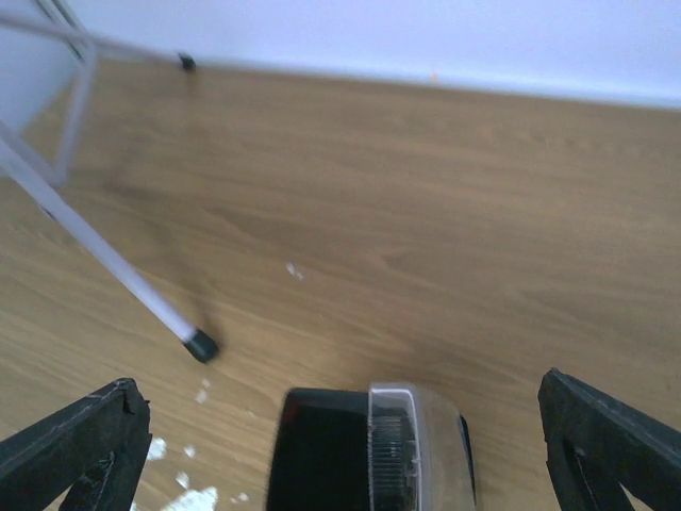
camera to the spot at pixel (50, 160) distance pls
509 mm.
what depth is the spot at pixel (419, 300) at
331 mm.
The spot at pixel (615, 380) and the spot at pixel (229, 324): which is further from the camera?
The spot at pixel (229, 324).
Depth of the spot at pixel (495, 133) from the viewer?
407 mm.
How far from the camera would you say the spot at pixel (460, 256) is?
345 mm.
